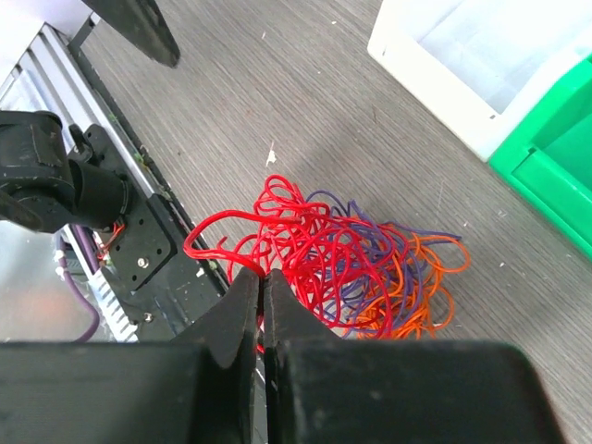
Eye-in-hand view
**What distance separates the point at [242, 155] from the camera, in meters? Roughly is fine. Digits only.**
0.37

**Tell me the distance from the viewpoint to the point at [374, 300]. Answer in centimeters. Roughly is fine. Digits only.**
27

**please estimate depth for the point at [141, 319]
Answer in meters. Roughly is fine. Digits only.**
0.38

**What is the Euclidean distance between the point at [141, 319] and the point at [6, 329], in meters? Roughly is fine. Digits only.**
0.24

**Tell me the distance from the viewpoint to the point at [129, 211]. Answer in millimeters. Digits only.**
401

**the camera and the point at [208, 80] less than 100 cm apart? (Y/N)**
Y

